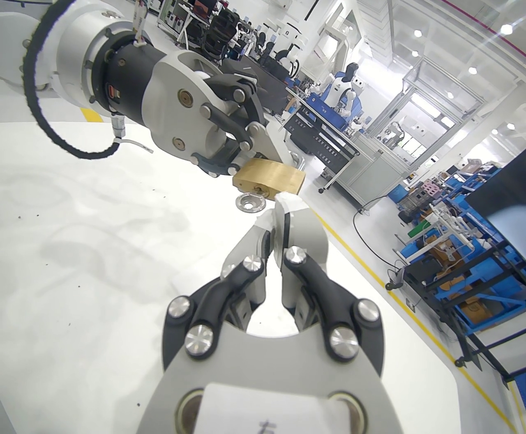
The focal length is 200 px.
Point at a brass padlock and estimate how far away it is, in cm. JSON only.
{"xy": [269, 177], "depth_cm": 17.2}
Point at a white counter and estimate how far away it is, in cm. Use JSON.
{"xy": [82, 255], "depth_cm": 23.8}
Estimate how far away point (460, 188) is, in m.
3.763
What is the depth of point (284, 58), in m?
4.184
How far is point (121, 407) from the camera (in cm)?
16.8
